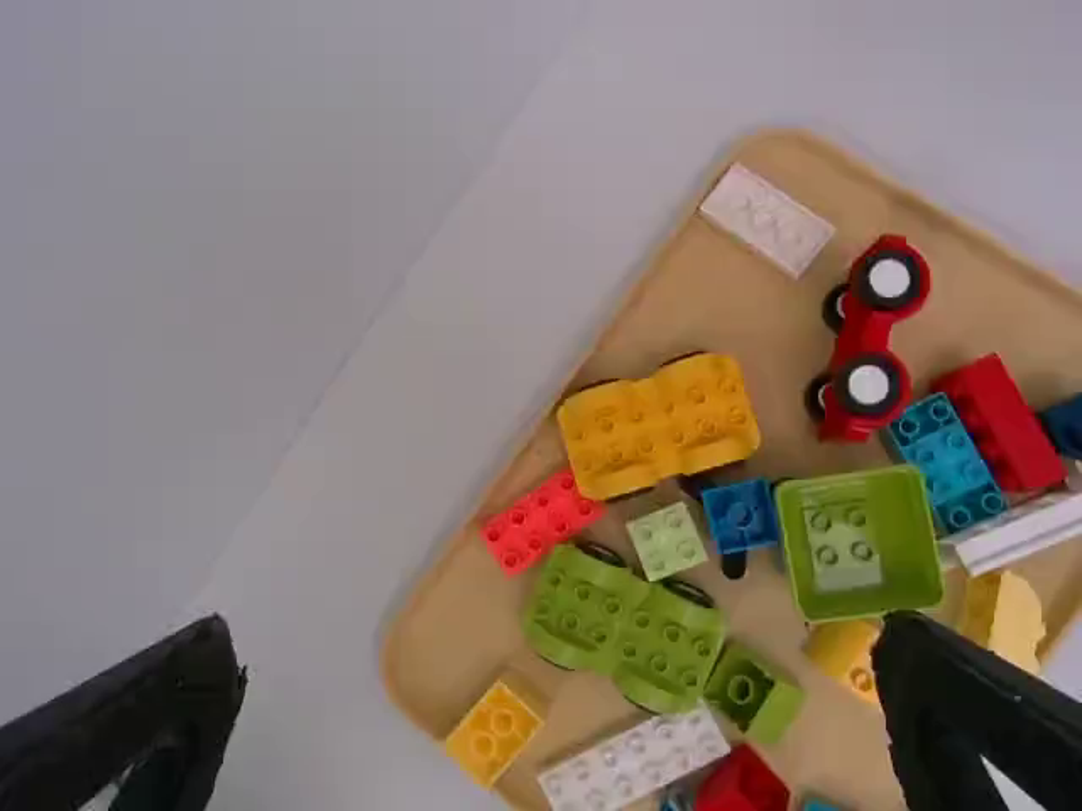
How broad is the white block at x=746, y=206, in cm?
3.4 centimetres

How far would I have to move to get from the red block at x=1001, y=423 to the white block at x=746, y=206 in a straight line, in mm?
168 millimetres

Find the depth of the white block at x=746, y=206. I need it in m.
0.364 metres

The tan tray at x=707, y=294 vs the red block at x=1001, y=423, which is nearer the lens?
The red block

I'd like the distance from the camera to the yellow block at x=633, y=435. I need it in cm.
34.5 centimetres

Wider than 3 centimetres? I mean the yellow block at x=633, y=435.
Yes

